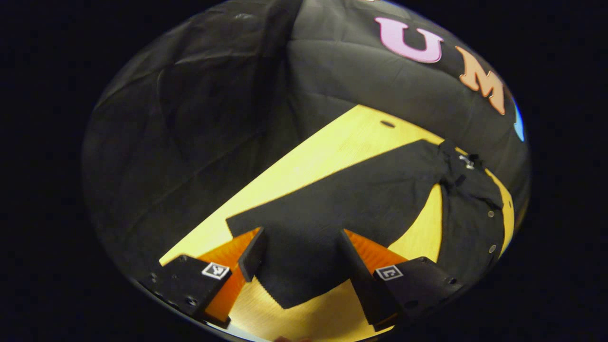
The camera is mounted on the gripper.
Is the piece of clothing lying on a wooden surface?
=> Yes, it is
How long would a straight line from the surface at (343,77) to the black sleeve at pixel (327,213) be?
=> 67.4 cm
Distance between the yellow wooden table at pixel (332,142) and the black cloth wall at pixel (199,118) please
=> 38.1 cm
The black cloth wall at pixel (199,118) is less than 20 cm from camera, true?
=> no
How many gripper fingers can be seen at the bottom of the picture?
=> Two
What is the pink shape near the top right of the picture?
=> The letter U
distance camera the yellow wooden table at pixel (332,142)
=> 29.6 cm
